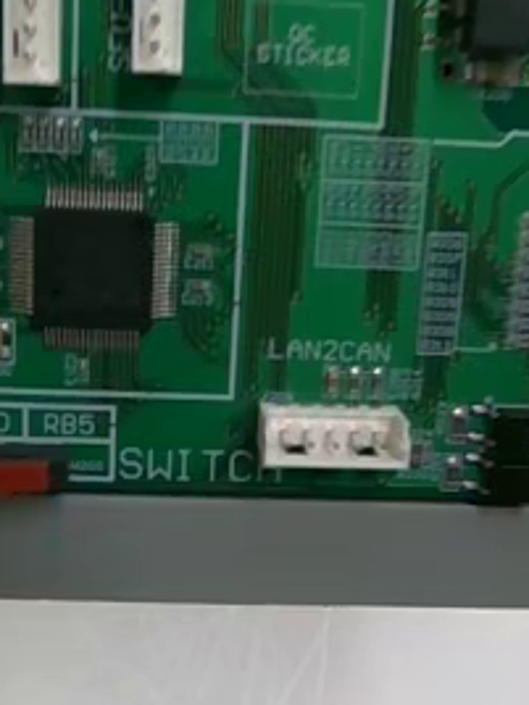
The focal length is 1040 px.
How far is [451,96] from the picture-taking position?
8.6 centimetres

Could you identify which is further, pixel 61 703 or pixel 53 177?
pixel 61 703

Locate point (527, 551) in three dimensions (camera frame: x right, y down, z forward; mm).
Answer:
(24, 18, 96)

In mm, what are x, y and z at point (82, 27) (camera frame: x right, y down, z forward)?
(-14, -26, 82)

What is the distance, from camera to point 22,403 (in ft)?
0.290

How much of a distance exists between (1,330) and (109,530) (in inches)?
0.80

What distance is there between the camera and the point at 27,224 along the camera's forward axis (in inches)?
3.33

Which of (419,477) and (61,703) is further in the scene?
(61,703)

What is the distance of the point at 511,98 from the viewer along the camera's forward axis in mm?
86

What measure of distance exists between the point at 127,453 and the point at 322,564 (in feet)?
0.068

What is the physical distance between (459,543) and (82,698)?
0.066 m

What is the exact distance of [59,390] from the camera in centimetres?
8.8

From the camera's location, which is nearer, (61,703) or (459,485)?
(459,485)

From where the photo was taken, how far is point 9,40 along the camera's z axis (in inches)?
3.03

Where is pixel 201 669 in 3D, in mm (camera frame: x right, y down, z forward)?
(-8, 42, 137)

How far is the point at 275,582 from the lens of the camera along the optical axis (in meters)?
0.095

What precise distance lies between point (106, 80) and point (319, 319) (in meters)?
0.027

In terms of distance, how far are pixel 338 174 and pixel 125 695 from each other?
83 mm

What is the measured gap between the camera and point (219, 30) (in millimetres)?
83

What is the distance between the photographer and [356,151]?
8.6cm
